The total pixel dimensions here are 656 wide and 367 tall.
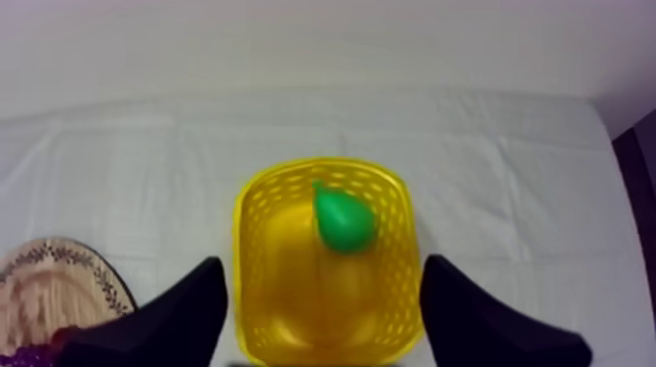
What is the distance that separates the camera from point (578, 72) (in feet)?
1.84

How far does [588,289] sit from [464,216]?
24.7cm

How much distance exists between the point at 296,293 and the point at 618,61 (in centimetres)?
66.7

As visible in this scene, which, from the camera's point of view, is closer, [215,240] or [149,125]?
[215,240]

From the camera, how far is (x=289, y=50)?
492mm

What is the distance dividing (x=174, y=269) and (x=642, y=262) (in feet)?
2.49

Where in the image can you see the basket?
[256,244]

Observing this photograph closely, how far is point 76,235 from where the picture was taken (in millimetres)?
437

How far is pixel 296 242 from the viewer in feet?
1.52

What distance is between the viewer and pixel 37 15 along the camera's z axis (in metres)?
0.34

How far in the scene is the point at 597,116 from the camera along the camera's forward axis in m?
0.62

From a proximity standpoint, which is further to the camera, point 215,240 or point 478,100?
point 478,100

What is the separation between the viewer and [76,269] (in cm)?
41.1

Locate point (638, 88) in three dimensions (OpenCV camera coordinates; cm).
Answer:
(63.1, -20.4, 59.6)

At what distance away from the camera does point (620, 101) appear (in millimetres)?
638

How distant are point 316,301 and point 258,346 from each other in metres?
0.11

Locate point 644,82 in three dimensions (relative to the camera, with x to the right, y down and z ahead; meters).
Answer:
(0.636, -0.214, 0.580)
